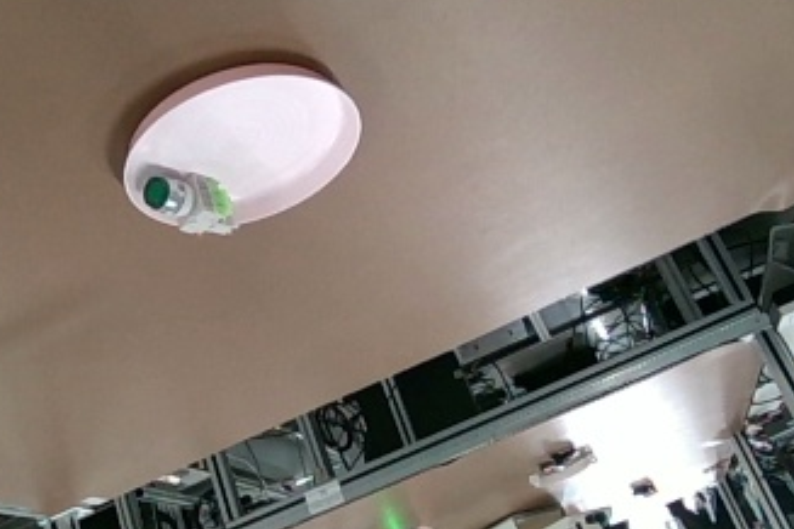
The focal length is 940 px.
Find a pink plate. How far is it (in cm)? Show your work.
Location: (268, 129)
Opposite edges: (124, 174), (358, 116)
Apparent span = √((358 − 124)² + (174 − 116)²) = 241 px
Real span ≈ 17.7 cm
Depth = focal length × real span / apparent span = 940 × 17.7 / 241 = 69.0 cm
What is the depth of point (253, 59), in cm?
63.2
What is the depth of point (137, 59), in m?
0.597
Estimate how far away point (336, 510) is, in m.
2.050
